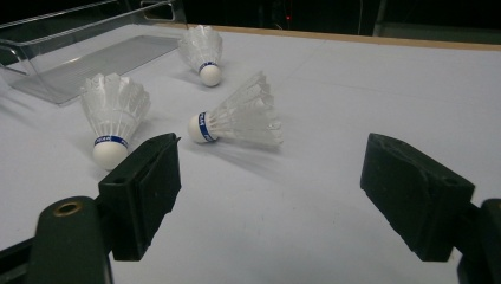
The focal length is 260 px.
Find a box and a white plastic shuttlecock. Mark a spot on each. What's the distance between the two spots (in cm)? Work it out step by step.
Box: pixel (106, 36), depth ≈ 33.4 cm
White plastic shuttlecock: pixel (115, 97), depth ≈ 22.4 cm
Gap in the image plane ≈ 12.2 cm
Depth gap = 33.4 − 22.4 = 11.0 cm
Total distance = √(gap in the image plane² + depth gap²) = √(12.2² + 11.0²) = 16.4 cm
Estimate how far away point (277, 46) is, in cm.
41.5
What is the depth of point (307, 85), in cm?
30.4
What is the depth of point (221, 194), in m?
0.184
